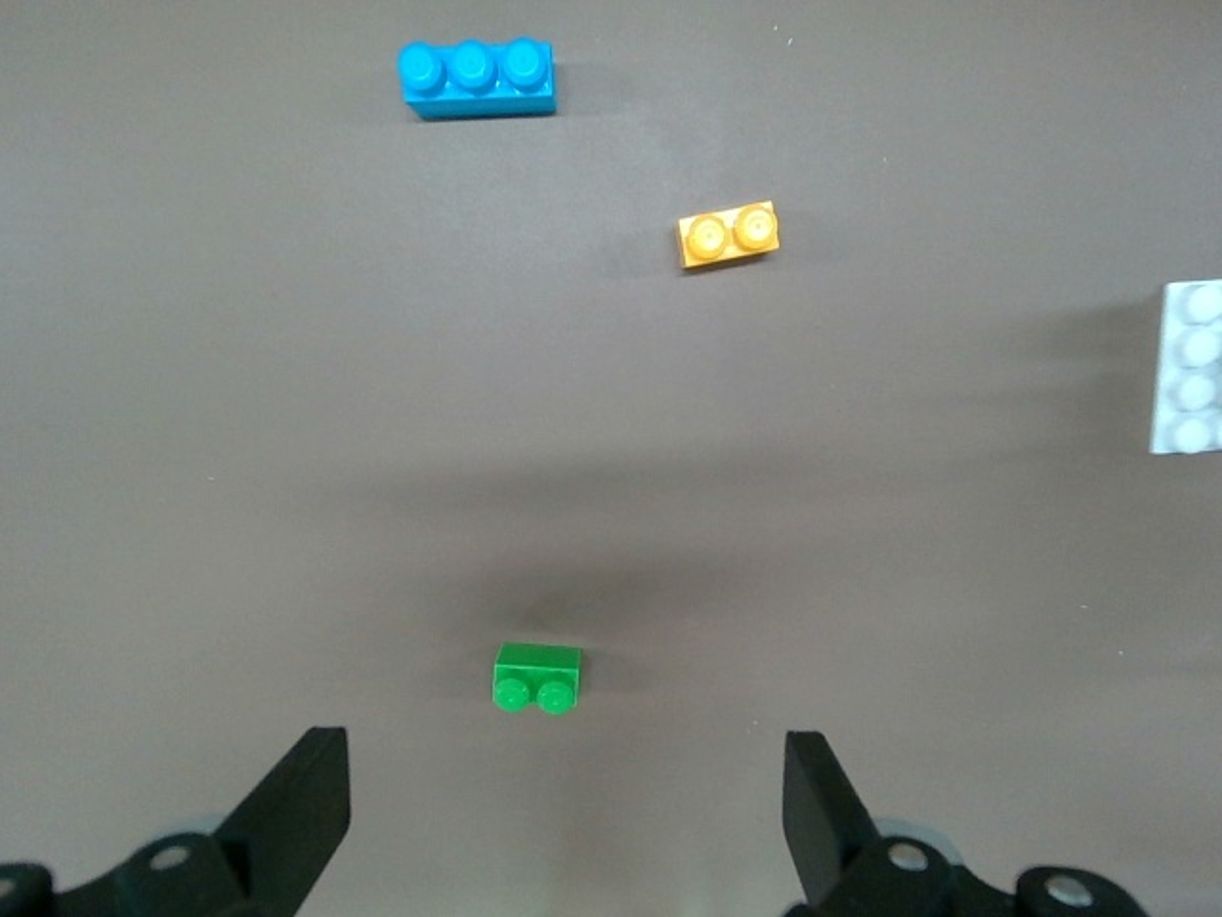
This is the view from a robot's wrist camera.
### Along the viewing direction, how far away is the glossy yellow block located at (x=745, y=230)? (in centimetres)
47.9

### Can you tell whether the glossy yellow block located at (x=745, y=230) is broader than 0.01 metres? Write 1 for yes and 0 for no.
1

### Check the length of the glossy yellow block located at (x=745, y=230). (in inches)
2.5

